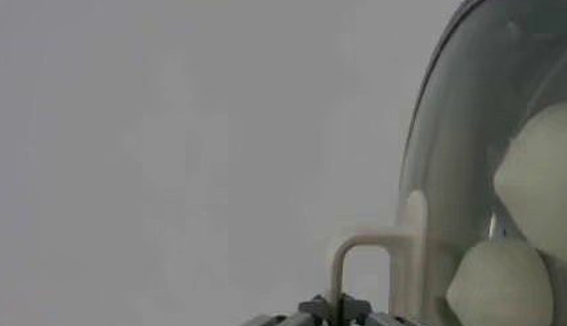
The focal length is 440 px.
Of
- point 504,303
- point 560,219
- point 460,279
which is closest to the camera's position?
point 560,219

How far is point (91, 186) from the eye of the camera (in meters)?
0.53

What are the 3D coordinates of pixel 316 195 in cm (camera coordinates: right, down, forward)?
(4.1, 4.0, 52.8)

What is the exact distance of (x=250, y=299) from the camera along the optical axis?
20.63 inches

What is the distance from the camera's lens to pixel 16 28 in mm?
541

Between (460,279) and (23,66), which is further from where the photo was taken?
(23,66)

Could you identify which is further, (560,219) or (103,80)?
(103,80)

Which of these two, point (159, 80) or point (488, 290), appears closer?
point (488, 290)

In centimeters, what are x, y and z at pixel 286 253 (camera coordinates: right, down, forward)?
(0.4, 10.9, 52.6)

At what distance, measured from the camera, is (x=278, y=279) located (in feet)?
1.72

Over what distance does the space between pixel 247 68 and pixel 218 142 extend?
3.69 inches

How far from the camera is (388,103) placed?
0.53 meters

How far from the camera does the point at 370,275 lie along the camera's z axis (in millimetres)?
525

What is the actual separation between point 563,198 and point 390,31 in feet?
1.28

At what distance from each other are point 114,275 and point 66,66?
0.826ft

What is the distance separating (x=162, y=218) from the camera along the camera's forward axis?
0.53 m

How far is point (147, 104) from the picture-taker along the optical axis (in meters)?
0.54

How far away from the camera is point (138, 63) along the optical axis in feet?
1.76

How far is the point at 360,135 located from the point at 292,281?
194 millimetres

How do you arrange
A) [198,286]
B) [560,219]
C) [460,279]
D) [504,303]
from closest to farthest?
[560,219], [504,303], [460,279], [198,286]

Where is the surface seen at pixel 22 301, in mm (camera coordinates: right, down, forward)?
(-309, 164, 529)

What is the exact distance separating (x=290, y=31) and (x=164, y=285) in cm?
33.7

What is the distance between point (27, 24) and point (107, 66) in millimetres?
102
